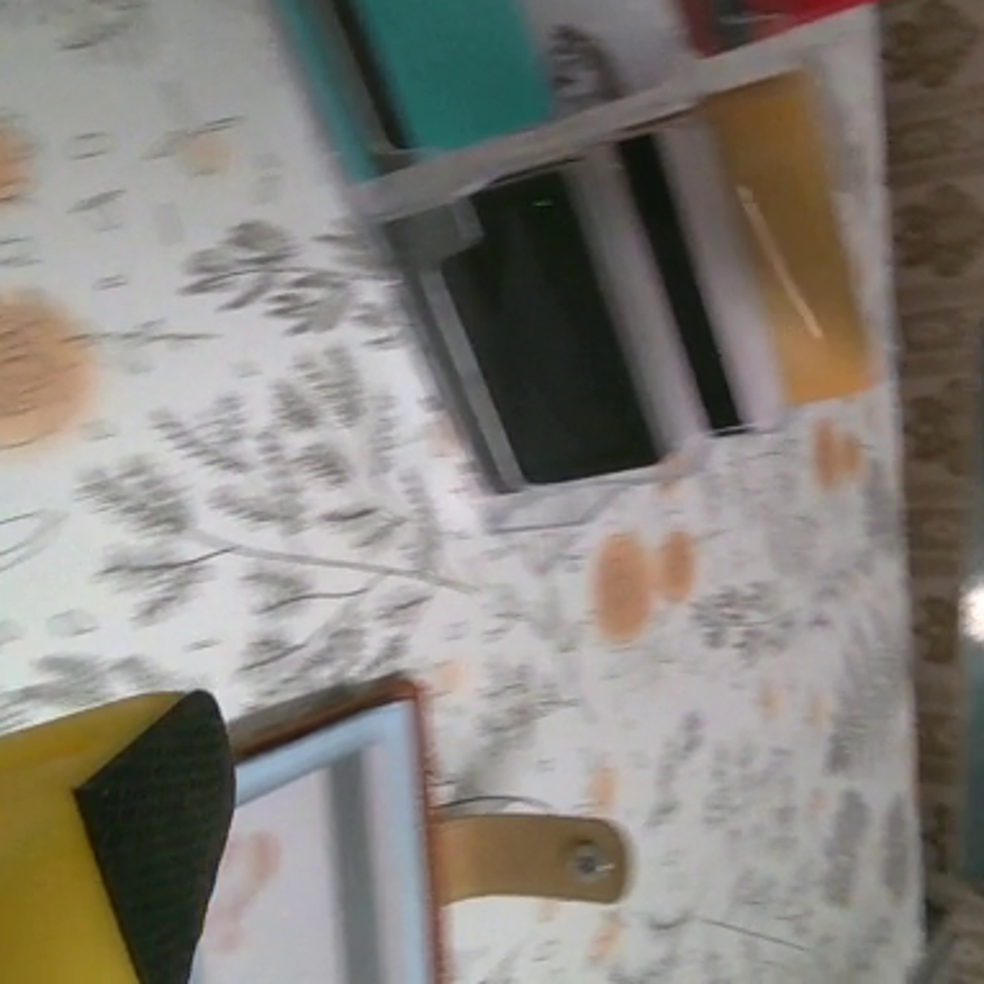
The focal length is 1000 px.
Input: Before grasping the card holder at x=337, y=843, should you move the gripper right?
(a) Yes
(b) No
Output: b
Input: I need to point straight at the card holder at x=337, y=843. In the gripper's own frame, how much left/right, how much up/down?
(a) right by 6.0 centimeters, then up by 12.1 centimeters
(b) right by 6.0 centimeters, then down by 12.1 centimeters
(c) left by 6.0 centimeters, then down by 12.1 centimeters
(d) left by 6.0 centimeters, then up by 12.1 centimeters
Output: c
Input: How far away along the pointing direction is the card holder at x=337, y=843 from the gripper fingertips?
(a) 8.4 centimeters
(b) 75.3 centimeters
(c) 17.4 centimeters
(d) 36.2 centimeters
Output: a
